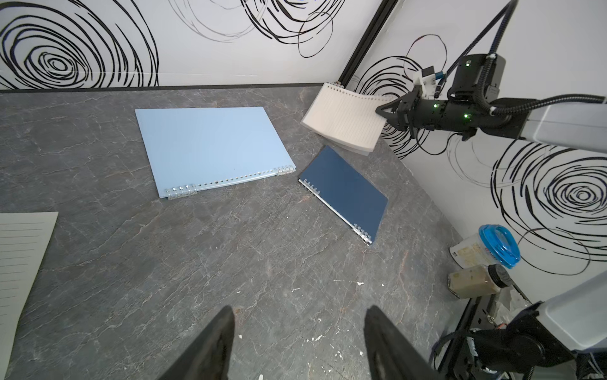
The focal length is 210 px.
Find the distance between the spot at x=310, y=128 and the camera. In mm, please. 582 mm
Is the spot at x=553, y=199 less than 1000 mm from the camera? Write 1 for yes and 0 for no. 1
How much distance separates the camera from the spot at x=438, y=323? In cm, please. 43.4 cm
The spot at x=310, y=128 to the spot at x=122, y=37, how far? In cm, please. 41.2 cm
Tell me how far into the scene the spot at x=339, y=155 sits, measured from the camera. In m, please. 0.568 m
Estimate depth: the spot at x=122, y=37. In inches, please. 15.0 in
